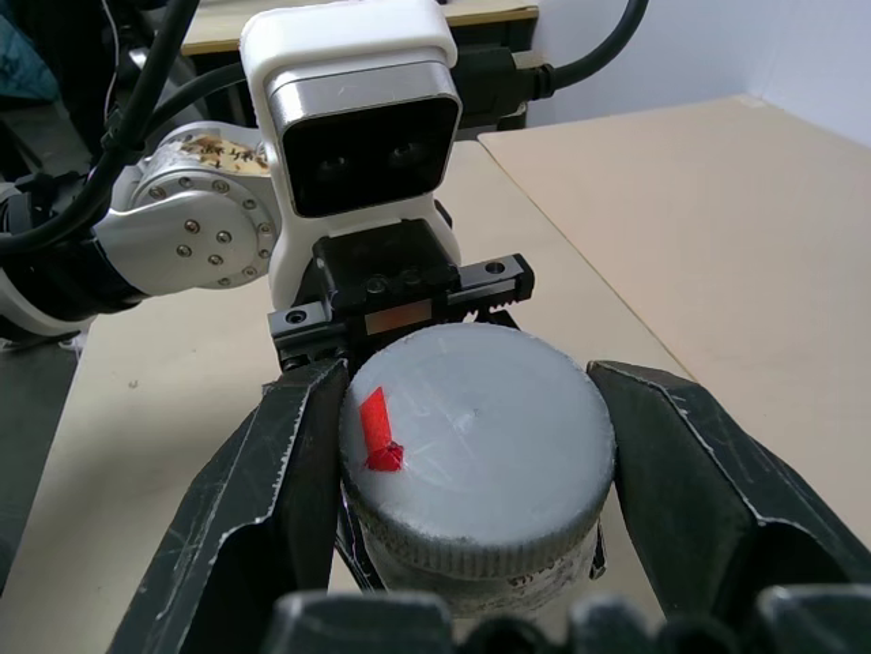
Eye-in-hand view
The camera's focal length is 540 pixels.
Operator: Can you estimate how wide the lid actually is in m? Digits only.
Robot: 0.042
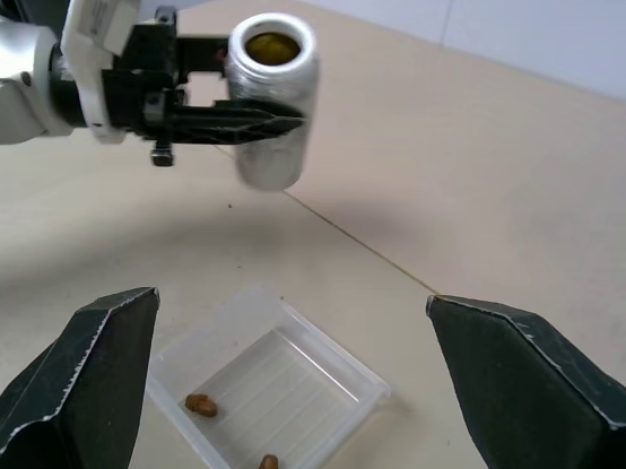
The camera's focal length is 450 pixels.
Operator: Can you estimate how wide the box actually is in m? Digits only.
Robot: 0.116
